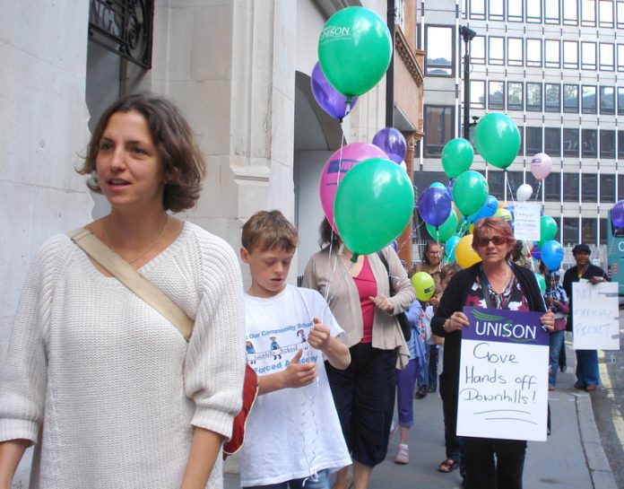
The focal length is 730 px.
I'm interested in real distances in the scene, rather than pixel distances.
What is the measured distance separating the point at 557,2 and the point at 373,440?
61.1m

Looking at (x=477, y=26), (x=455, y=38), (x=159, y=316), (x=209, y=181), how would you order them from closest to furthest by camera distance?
1. (x=159, y=316)
2. (x=209, y=181)
3. (x=455, y=38)
4. (x=477, y=26)

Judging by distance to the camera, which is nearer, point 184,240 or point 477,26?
point 184,240

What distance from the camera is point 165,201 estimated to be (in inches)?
82.8

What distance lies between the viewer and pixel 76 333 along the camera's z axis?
6.02ft

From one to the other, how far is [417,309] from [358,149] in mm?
1679

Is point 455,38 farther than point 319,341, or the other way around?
point 455,38

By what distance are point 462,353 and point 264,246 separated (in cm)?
169

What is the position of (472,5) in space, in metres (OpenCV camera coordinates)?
(12.46, -18.46, 56.75)

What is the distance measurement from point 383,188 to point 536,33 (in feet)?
192

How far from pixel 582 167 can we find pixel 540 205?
1940 inches

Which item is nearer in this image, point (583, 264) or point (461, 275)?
point (461, 275)

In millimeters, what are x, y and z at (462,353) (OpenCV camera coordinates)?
(911, 664, 4449)

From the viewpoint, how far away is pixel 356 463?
16.1 feet

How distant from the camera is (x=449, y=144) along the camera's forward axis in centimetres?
1138

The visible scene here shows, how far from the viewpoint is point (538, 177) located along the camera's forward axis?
15.4m

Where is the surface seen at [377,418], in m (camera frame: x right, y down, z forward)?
(0.44, 1.15, 4.85)

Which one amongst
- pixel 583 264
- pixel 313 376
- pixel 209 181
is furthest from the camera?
pixel 583 264

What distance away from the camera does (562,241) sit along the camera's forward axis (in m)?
55.5

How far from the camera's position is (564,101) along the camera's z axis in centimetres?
5784

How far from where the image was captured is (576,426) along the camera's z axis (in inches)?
324

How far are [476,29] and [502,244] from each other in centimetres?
5612

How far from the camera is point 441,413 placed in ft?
28.7
